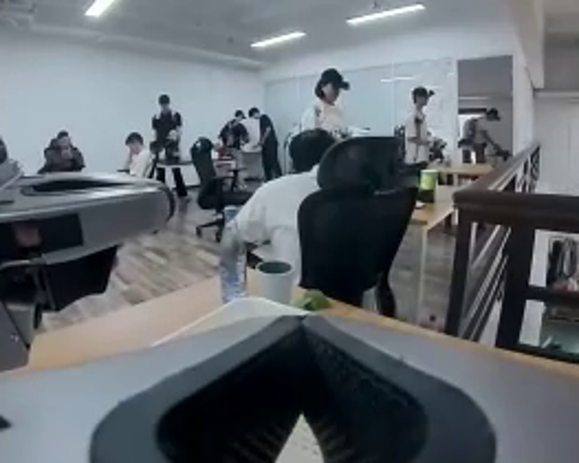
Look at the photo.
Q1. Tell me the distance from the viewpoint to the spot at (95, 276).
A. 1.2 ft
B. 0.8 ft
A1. B. 0.8 ft

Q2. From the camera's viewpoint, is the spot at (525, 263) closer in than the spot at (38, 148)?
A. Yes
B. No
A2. A. Yes

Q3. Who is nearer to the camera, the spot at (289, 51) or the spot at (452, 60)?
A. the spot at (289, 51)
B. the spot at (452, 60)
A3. B. the spot at (452, 60)

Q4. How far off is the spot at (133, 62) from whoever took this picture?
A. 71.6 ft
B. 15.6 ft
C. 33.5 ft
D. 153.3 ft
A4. B. 15.6 ft

